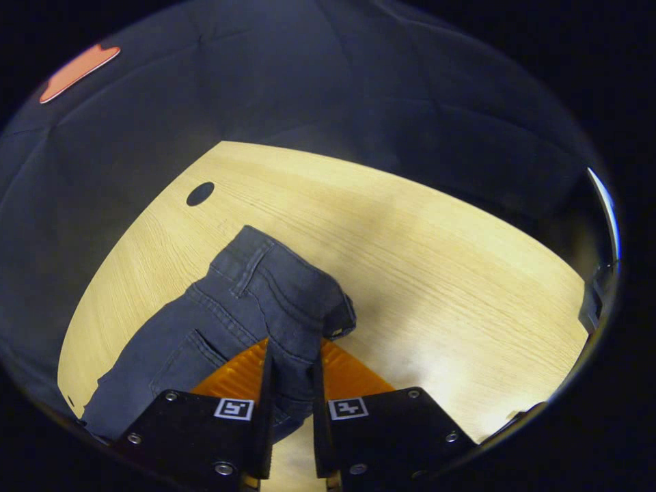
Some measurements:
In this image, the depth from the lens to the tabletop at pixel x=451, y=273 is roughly 15.8 cm.
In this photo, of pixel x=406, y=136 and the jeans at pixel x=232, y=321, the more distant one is pixel x=406, y=136.
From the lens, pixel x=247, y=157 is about 30.5 cm away.
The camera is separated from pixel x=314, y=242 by 19.2 cm.
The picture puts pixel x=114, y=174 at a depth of 21.5 cm.
